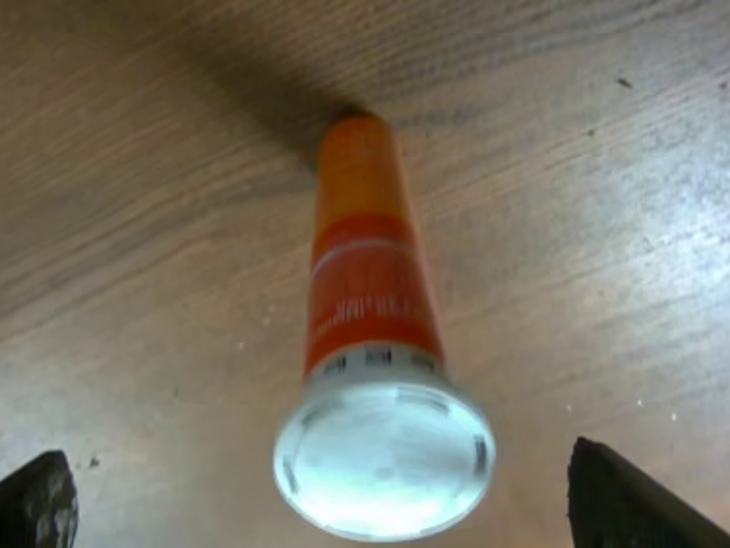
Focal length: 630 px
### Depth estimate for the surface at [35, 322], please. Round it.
24 cm

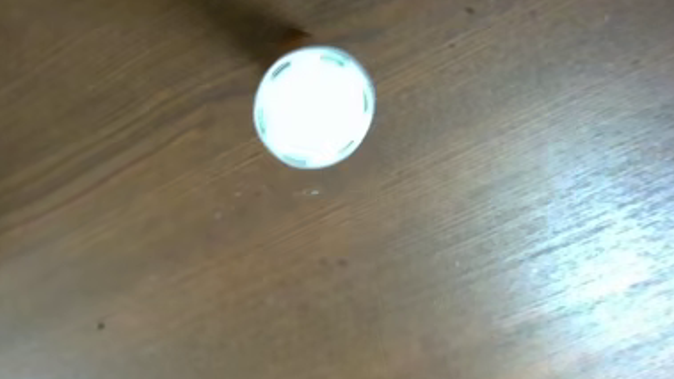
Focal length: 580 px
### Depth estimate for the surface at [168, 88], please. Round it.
29 cm

